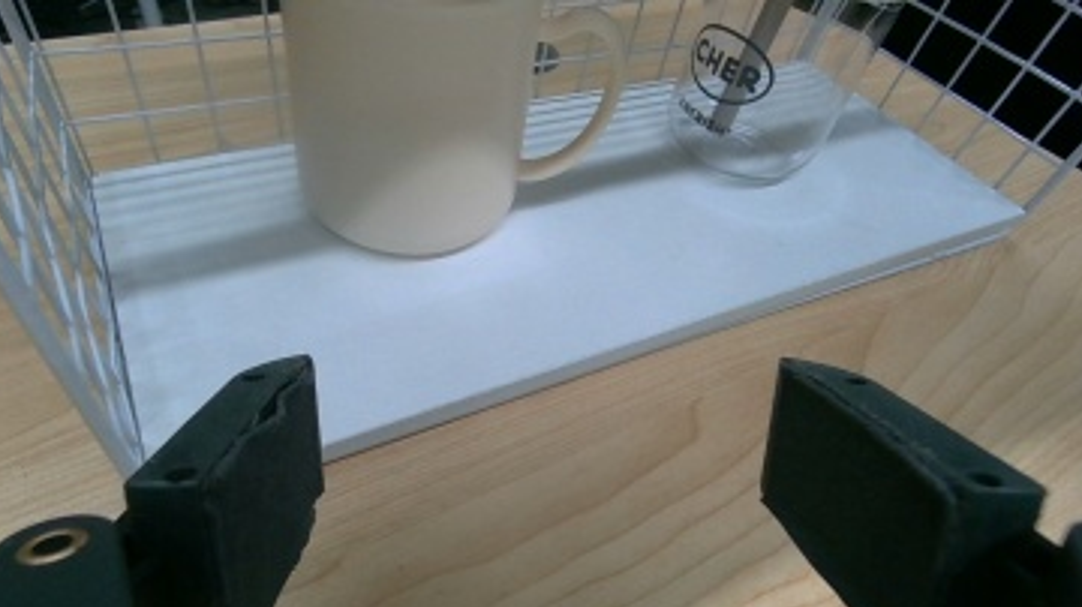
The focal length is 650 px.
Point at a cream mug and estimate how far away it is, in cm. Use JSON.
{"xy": [410, 67], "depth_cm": 18.8}
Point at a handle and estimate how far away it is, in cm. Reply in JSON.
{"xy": [554, 160], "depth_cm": 24.8}
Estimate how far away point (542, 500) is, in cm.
20.6
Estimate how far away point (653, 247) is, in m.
0.264
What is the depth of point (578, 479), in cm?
21.2
